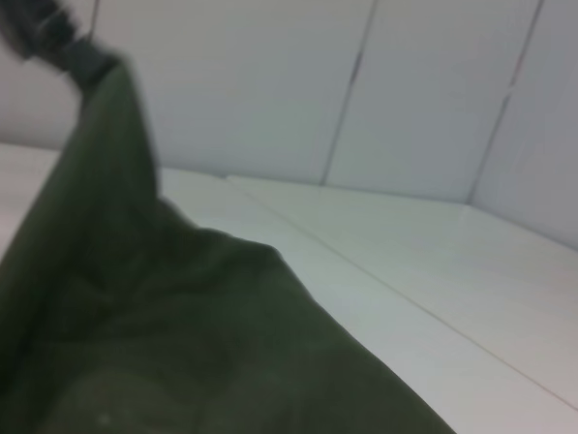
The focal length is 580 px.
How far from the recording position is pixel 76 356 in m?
0.307

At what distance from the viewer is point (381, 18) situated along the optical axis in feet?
2.870

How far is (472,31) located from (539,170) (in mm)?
272

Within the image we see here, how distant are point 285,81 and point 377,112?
7.27 inches

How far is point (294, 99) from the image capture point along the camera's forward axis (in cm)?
85.4

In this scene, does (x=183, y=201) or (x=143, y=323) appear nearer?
(x=143, y=323)

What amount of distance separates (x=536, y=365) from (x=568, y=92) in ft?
2.256

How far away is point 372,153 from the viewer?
38.33 inches

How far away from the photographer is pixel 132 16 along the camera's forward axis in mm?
695

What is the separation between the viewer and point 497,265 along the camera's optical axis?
0.766m

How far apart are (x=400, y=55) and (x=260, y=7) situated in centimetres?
25.9

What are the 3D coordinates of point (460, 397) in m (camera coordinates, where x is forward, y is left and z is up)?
(0.381, -0.111, -0.117)

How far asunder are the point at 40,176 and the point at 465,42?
2.316 feet

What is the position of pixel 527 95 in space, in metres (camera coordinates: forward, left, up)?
(1.064, -0.429, 0.219)

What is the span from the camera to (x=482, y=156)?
1.116 metres

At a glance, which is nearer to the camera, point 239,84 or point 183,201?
point 183,201

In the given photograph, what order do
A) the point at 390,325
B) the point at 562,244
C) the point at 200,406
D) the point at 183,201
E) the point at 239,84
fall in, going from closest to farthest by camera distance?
the point at 200,406, the point at 390,325, the point at 183,201, the point at 239,84, the point at 562,244

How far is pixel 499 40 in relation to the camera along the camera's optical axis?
3.331 feet

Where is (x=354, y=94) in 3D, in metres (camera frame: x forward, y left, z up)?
(0.906, -0.101, 0.189)

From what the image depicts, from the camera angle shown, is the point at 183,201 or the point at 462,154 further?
the point at 462,154

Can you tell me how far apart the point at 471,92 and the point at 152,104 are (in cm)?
57.5

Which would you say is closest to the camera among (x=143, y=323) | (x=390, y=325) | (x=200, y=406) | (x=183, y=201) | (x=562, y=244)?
(x=200, y=406)

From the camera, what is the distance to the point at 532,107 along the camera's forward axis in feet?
3.471
